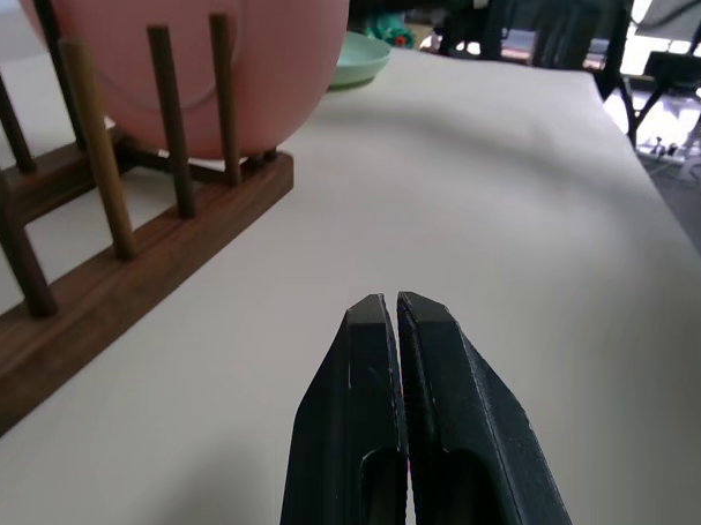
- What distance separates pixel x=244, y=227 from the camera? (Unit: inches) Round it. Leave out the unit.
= 10
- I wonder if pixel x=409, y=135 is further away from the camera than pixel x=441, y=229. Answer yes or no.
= Yes.
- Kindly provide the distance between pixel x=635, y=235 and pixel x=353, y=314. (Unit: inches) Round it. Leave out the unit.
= 10
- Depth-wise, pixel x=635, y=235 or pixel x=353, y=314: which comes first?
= pixel x=353, y=314
